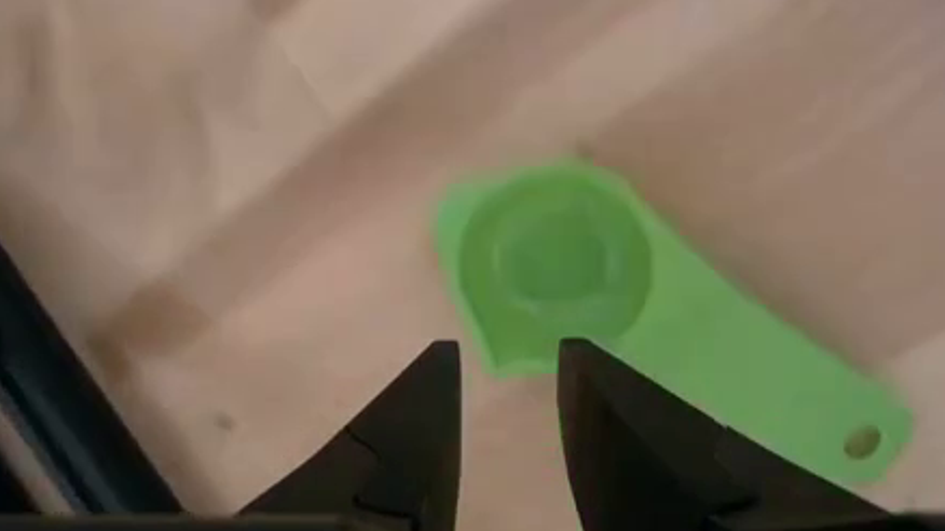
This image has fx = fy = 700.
Report fingertip-to-small green plastic measuring cup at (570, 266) range. (in cm) 9.7 centimetres.
